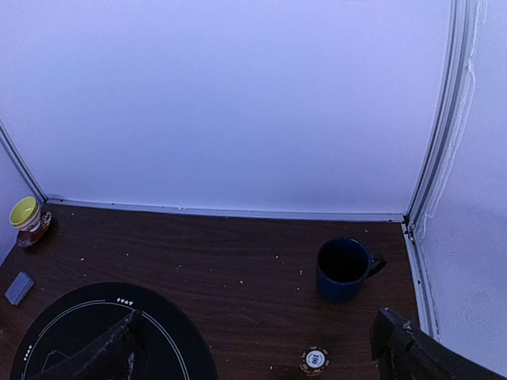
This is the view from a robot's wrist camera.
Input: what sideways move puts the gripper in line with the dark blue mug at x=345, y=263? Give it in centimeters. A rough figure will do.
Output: Should be 15 cm to the right.
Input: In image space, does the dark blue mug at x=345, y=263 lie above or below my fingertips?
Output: The dark blue mug at x=345, y=263 appears above the fingertips in the photo.
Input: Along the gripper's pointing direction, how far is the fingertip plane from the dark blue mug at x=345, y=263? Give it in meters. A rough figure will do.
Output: 0.29 m or so.
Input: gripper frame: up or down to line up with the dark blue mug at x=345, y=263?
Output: The gripper should go down.
